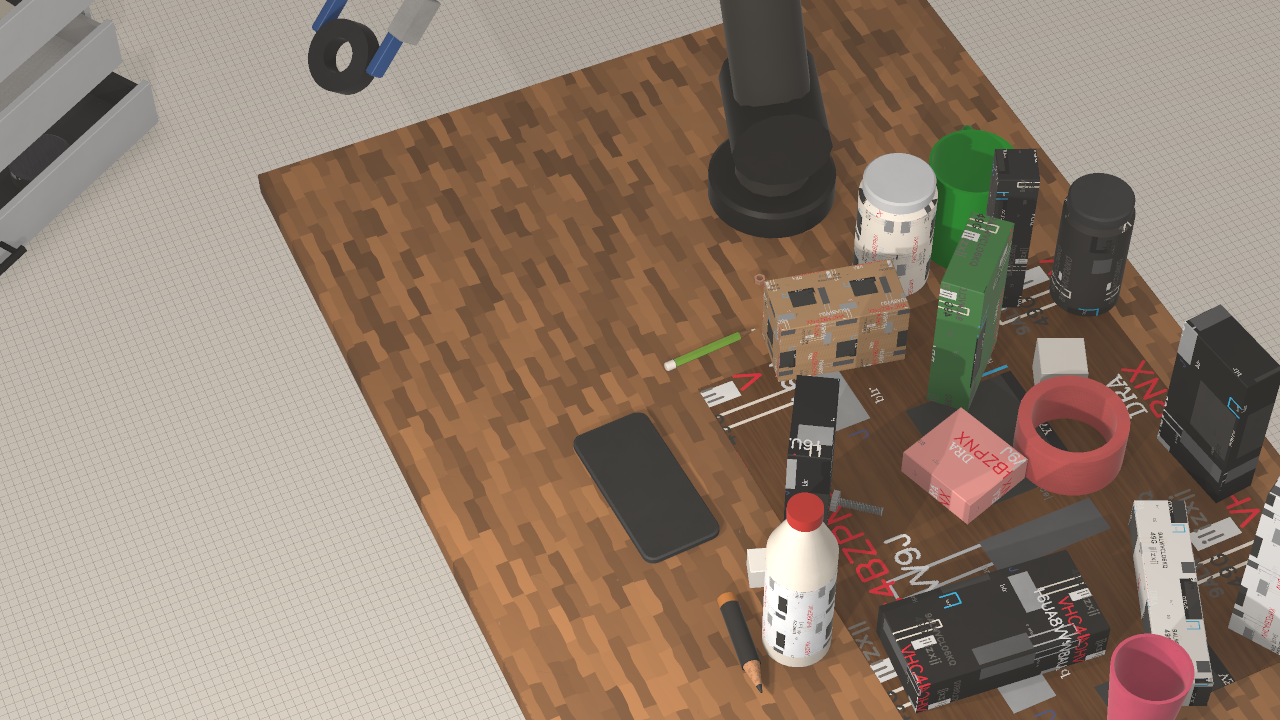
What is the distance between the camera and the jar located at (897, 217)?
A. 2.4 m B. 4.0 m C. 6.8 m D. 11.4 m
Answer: A
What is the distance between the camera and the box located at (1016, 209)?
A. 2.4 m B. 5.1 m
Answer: A
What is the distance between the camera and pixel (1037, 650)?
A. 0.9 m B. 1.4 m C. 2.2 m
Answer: C
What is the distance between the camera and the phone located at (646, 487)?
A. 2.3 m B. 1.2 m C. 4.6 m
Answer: A
